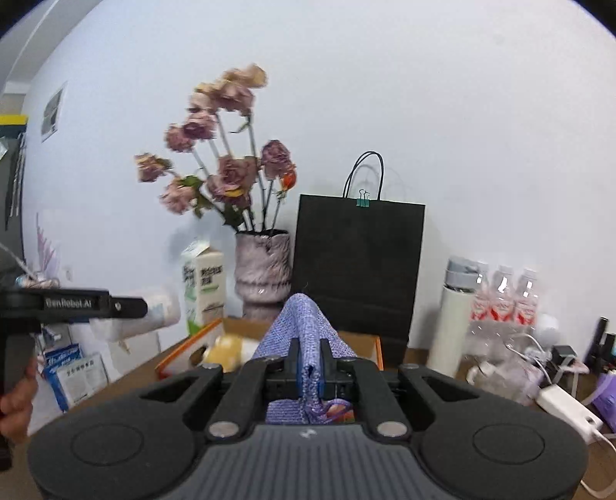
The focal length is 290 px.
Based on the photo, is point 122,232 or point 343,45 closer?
point 343,45

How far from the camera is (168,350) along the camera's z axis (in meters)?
0.55

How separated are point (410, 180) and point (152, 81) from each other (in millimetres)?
925

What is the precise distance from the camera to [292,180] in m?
0.44

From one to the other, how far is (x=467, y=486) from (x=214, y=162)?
32.31 inches

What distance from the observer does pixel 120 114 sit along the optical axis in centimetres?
79.9

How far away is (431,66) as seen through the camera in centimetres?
48.1

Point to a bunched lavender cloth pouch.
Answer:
(304, 327)

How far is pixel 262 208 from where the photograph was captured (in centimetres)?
54.6

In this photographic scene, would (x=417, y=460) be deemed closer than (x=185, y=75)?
Yes

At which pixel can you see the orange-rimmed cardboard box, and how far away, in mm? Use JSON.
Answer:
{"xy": [193, 348], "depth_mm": 469}

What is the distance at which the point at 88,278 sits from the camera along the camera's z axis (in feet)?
3.50

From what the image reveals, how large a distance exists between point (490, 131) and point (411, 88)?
0.20 meters

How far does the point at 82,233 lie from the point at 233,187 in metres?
1.06

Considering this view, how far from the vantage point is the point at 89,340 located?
1.21m

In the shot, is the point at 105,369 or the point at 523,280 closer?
the point at 523,280

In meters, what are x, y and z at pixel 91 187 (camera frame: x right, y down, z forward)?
(-0.955, -0.389, 0.931)

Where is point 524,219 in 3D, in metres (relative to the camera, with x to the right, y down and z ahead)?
(0.475, -0.129, 0.497)

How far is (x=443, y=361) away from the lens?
462 millimetres
